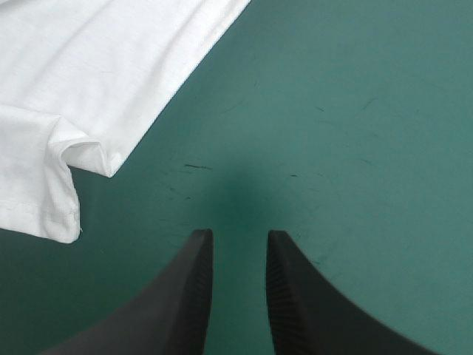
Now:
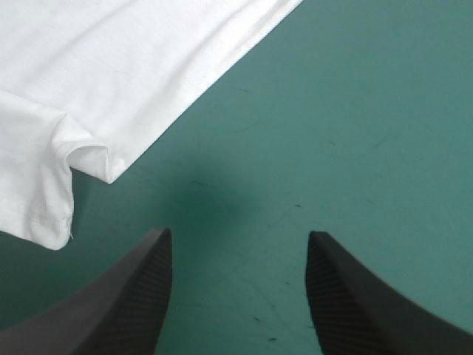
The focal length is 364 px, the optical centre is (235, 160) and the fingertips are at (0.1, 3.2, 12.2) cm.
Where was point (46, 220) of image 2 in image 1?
[56, 217]
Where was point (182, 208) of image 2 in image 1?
[181, 192]
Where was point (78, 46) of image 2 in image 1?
[65, 54]
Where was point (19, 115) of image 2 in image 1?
[20, 125]
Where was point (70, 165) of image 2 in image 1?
[69, 163]
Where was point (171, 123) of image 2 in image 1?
[159, 112]
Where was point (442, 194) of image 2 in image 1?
[443, 144]
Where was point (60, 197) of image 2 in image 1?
[65, 194]
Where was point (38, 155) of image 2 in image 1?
[41, 159]
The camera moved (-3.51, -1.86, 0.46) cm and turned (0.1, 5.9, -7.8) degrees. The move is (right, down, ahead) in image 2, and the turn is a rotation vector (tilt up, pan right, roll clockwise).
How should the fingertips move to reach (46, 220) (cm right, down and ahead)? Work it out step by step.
Match in image 1: (56, 217)
Lens distortion: small
Corrected for the turn = (56, 217) rotated by (-0.1, -5.9, 7.8) degrees = (0, 192)
Disparity in x = 0 - 46 = -46 px
Pixels from centre = 0 - 235 = -235 px
Depth = (focal length · move right - pixels from centre · move ahead) / disparity = (364 · (-3.51) - (-235) · 0.46) / (-46) = (-1277.64 - (-108.1)) / (-46) = -1169.54 / (-46) = 25.4 cm
Right of the camera ≈ -13.0 cm
Down from the camera ≈ 4.2 cm
From the fingertips = (right, down, depth) - fingertips = (-13.0, 4.2, 25.4) - (0.1, 3.2, 12.2) = (-13.1, 1.0, 13.2) cm
Between the fingers? no
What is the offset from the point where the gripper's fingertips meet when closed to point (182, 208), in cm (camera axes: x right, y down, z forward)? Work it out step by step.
Match in image 1: (181, 192)
Lens distortion: small
Corrected for the turn = (181, 192) rotated by (-0.1, -5.9, 7.8) degrees = (138, 183)
Disparity in x = 138 - 182 = -44 px
Pixels from centre = 138 - 235 = -97 px
Depth = (focal length · move right - pixels from centre · move ahead) / disparity = (364 · (-3.51) - (-97) · 0.46) / (-44) = (-1277.64 - (-44.62)) / (-44) = -1233.02 / (-44) = 28.0 cm
Right of the camera = (x - centre x) · depth / focal length = (182 - 235) · 28.0 / 364 = -4.1 cm
Down from the camera = (y - centre y) · depth / focal length = (208 - 160) · 28.0 / 364 = 3.7 cm
From the fingertips = (right, down, depth) - fingertips = (-4.1, 3.7, 28.0) - (0.1, 3.2, 12.2) = (-4.2, 0.5, 15.8) cm
Between the fingers? no
